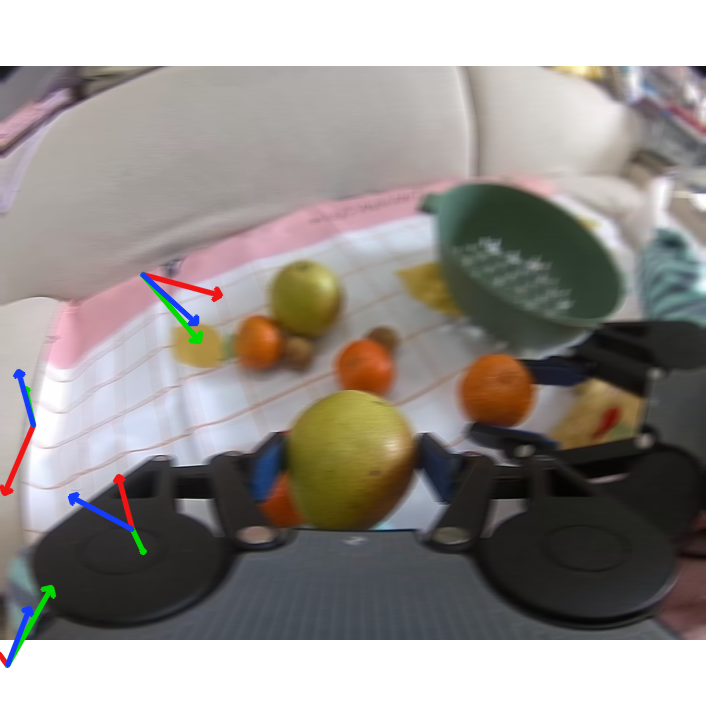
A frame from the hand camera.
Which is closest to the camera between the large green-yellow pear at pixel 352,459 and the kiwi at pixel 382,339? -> large green-yellow pear
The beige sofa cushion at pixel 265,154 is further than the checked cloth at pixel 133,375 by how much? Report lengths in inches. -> 3.8
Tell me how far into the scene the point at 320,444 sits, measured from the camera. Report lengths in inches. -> 4.9
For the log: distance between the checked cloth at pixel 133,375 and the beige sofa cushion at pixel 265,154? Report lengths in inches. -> 12.8
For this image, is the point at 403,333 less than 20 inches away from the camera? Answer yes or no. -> yes
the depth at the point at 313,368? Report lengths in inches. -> 10.8
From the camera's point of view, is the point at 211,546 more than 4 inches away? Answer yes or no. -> no
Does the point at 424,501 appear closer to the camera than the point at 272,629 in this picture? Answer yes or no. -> no
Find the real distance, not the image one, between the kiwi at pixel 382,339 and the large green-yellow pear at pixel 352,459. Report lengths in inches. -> 6.1
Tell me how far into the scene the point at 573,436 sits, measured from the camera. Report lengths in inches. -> 8.7
